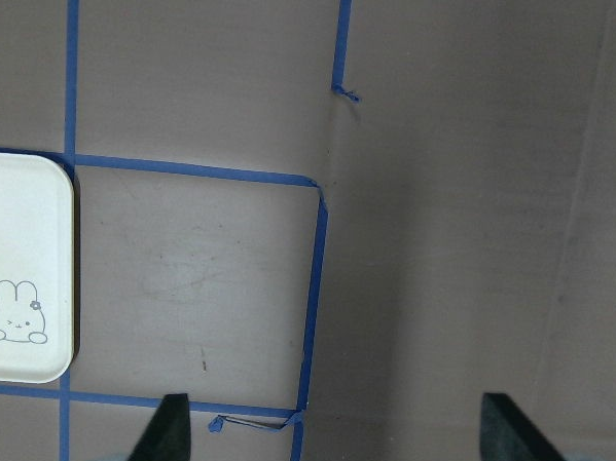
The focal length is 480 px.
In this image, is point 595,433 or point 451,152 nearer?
point 451,152

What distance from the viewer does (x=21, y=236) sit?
0.449 m

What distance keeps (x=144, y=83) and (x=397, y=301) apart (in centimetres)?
31.4

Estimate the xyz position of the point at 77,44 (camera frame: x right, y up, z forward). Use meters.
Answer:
(-0.206, 0.167, 0.424)

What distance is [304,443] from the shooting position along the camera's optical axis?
49.4 centimetres

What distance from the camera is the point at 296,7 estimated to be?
1.391 ft

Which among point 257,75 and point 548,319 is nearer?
point 257,75

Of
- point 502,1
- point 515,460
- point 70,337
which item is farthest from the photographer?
point 70,337

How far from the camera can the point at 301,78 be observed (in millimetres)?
434

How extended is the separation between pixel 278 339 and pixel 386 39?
0.301 meters

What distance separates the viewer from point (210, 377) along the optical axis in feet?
1.573

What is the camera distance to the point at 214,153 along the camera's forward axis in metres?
0.443

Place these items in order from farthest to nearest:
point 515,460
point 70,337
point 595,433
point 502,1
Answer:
point 595,433, point 70,337, point 502,1, point 515,460

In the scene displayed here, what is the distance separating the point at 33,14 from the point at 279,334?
369 mm

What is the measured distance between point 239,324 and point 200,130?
19.1 centimetres

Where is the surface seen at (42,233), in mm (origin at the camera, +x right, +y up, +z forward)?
(-251, -3, 449)

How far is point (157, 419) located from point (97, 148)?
1.221ft

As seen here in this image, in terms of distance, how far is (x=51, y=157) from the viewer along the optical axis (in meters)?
0.440

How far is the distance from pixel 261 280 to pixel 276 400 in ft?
0.418

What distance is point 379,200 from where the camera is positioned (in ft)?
1.490

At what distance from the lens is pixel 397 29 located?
0.429 metres

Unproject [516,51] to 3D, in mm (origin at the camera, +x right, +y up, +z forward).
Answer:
(190, 163, 435)

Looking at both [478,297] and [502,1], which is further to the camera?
[478,297]
